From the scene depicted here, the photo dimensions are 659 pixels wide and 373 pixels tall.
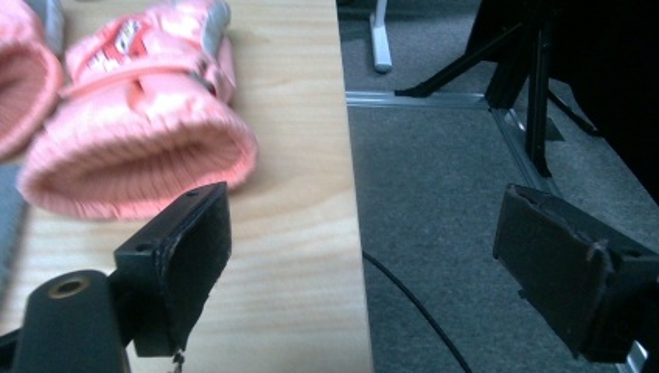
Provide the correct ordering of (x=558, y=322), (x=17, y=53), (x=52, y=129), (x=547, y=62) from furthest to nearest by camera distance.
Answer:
(x=547, y=62) > (x=17, y=53) > (x=52, y=129) > (x=558, y=322)

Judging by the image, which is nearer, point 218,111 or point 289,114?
point 218,111

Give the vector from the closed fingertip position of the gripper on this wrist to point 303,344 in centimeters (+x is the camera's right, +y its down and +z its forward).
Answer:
(-1.9, 5.6, 2.1)

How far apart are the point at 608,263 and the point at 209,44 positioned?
218mm

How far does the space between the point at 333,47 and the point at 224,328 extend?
0.783 feet

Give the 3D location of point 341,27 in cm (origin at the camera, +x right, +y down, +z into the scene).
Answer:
(6.0, -77.9, 165.1)

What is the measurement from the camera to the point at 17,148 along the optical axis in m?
0.19

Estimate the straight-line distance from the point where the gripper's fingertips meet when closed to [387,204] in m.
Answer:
0.87

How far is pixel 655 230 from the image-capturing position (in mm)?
953

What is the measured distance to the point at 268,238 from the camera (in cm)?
16.5

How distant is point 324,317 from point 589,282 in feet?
0.33

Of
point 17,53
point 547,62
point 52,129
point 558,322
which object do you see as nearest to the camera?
point 558,322

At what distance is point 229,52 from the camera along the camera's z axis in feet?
0.78

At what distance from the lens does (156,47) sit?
0.573ft

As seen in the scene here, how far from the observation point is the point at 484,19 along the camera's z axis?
1098mm

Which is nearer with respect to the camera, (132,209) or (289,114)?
(132,209)

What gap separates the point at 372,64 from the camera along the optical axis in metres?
1.44

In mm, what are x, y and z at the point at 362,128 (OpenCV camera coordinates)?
(118, -201, 1173)

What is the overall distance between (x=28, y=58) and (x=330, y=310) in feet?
0.69

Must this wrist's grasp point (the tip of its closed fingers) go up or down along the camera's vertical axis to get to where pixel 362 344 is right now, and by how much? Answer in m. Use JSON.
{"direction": "down", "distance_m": 0.057}

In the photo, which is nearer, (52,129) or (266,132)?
(52,129)

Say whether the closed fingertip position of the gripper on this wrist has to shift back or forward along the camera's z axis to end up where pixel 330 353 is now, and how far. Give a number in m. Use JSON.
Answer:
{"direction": "forward", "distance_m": 0.019}

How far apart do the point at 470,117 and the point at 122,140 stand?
128.3 cm

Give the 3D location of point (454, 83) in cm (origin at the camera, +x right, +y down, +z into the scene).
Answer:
(50.8, -41.7, 136.2)

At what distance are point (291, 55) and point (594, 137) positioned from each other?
1.36m

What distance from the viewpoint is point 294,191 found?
184mm

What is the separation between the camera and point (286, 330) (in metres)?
0.14
